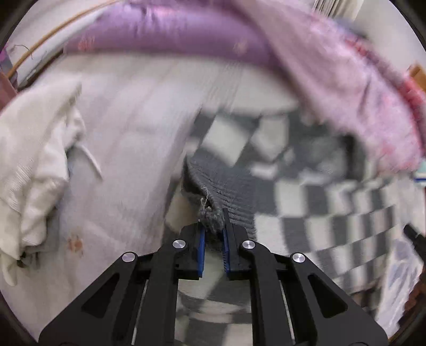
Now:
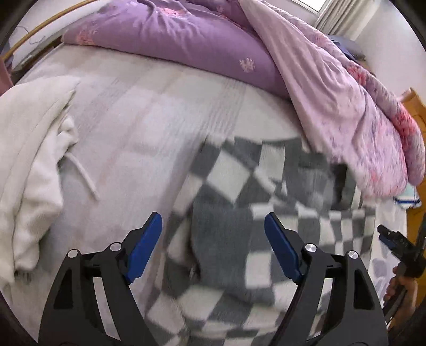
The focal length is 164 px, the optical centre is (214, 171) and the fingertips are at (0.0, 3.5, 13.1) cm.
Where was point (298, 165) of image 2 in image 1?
[302, 135]
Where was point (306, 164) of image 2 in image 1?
[309, 135]
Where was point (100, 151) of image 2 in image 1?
[105, 137]
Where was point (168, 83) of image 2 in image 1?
[166, 72]
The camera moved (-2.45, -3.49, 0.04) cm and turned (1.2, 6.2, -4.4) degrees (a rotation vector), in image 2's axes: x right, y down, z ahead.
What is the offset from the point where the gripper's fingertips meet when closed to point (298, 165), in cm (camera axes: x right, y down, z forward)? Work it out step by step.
In image 1: (302, 135)
Lens distortion: too large to triangulate
Estimated depth ≈ 26.8 cm
Right of the camera ≈ 15.1 cm
Down from the camera ≈ -1.2 cm
Offset = (right, down, depth) − fingertips = (15.1, -1.2, 26.8) − (0.0, 3.5, 13.1) = (15.1, -4.7, 13.7) cm
Is that point where the fingertips would close? no
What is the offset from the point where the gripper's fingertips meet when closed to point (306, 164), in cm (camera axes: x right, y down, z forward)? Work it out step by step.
In image 1: (309, 135)
Lens distortion: too large to triangulate
Estimated depth ≈ 27.7 cm
Right of the camera ≈ 17.5 cm
Down from the camera ≈ -1.3 cm
Offset = (right, down, depth) − fingertips = (17.5, -1.3, 27.7) − (0.0, 3.5, 13.1) = (17.5, -4.8, 14.6) cm
Is that point where the fingertips would close? no
